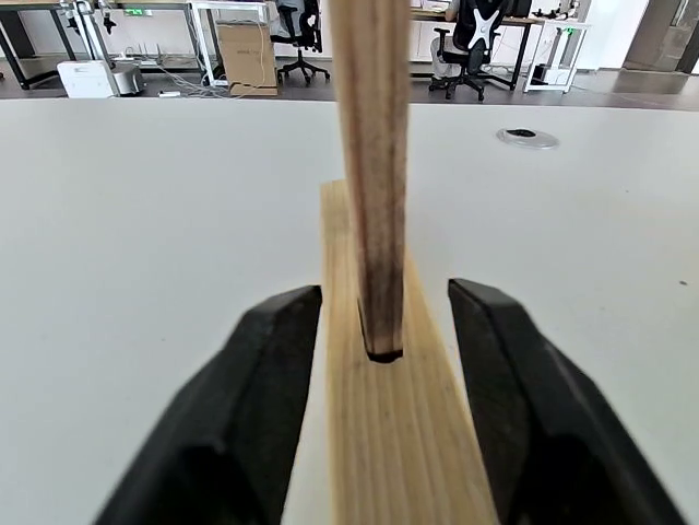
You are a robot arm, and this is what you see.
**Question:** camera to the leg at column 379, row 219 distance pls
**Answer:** 2.9 inches.

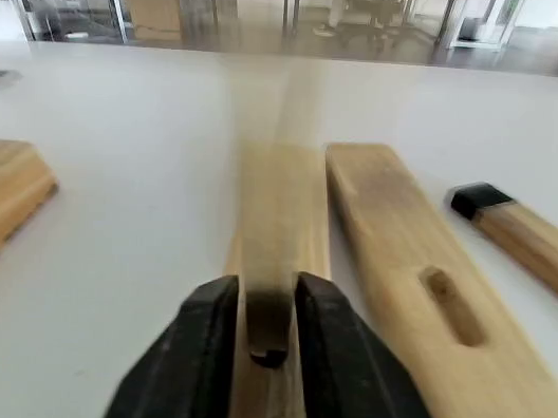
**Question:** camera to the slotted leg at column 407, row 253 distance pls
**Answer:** 5.3 inches.

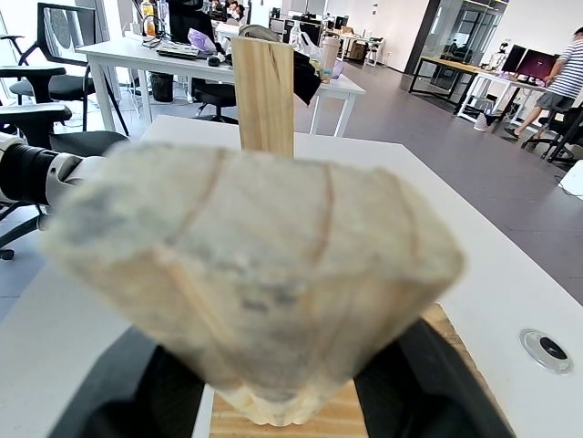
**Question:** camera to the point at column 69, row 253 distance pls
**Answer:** 1.7 inches.

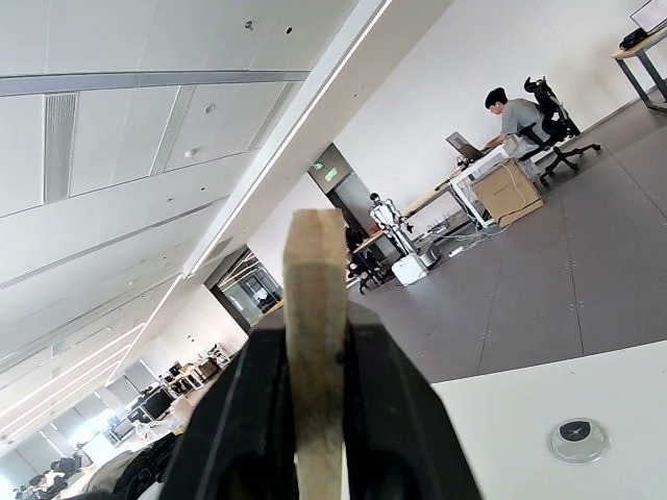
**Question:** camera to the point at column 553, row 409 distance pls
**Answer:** 15.2 inches.

